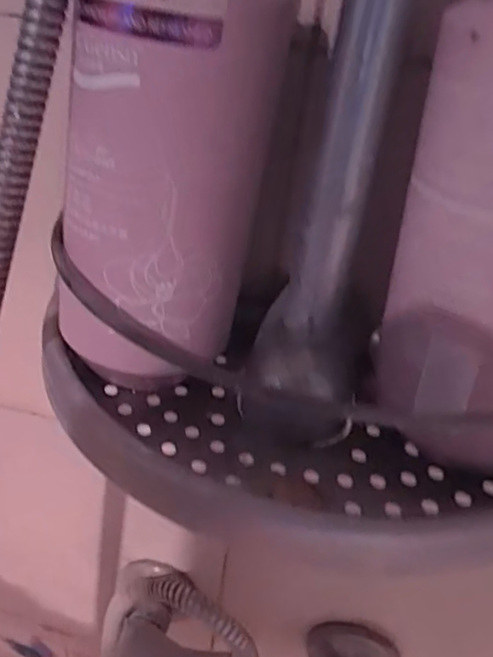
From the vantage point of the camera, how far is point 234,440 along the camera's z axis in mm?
274

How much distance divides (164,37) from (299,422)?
0.164m

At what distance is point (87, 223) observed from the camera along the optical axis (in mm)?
241

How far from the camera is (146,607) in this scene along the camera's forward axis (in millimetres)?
462

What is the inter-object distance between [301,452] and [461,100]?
0.146 m

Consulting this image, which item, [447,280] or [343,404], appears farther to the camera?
[343,404]

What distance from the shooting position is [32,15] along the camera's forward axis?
0.665 feet

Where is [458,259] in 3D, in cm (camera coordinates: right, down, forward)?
(6.8, -2.3, 22.3)

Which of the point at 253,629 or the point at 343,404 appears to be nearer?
the point at 343,404

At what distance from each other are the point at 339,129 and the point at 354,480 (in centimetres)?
13.6

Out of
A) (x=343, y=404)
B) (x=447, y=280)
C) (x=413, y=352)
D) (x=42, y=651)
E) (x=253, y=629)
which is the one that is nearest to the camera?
(x=447, y=280)

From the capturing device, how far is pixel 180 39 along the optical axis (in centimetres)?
20.0

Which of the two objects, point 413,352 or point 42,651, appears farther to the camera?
point 42,651

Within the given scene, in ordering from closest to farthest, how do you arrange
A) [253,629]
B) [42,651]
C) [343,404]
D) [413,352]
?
1. [413,352]
2. [343,404]
3. [253,629]
4. [42,651]

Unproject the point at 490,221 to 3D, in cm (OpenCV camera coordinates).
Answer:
(7.4, -3.3, 21.0)

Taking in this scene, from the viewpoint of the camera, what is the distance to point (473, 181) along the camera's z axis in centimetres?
20.9

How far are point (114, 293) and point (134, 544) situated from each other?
291mm

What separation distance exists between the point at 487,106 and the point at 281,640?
40.2 centimetres

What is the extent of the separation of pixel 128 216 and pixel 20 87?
5.8 centimetres

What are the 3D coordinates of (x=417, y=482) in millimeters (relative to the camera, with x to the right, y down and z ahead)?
(67, 61, 271)

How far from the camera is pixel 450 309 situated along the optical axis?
230 mm

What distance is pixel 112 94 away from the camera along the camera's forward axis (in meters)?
0.211

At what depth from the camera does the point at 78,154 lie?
0.752 ft
